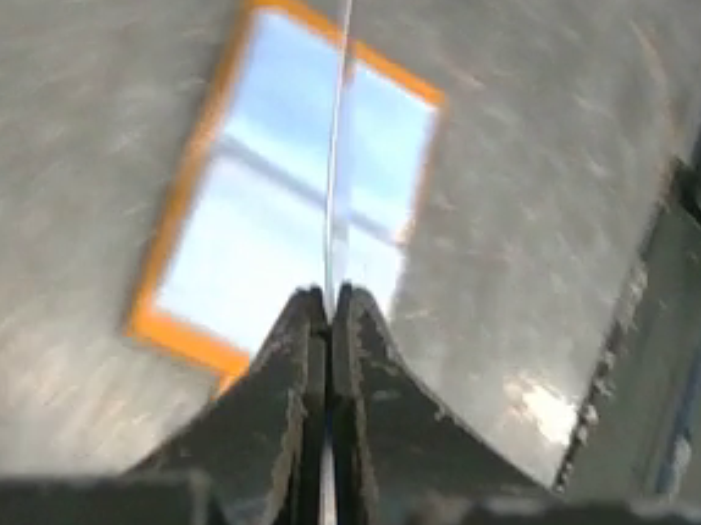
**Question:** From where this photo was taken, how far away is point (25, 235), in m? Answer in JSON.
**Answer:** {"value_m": 0.322}

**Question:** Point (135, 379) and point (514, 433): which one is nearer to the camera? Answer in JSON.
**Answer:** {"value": "point (135, 379)"}

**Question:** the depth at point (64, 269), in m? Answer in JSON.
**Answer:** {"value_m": 0.328}

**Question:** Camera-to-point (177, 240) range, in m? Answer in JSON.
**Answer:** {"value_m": 0.349}

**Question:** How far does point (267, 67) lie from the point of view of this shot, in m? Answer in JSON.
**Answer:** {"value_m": 0.384}

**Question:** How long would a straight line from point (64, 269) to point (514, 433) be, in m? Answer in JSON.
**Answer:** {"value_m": 0.215}

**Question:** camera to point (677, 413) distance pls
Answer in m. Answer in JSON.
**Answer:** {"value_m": 0.505}

